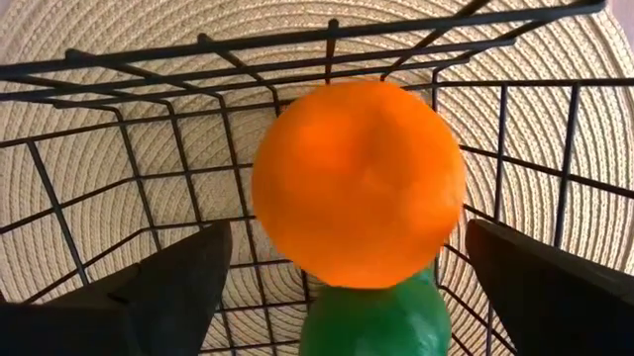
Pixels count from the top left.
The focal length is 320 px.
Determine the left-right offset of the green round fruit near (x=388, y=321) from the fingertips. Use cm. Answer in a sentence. Measured sideways from the fingers, the position of the green round fruit near (x=388, y=321) is 1.5 centimetres to the right.
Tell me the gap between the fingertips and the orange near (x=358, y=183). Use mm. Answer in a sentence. The separation between the fingertips and the orange near (x=358, y=183) measures 17 millimetres.
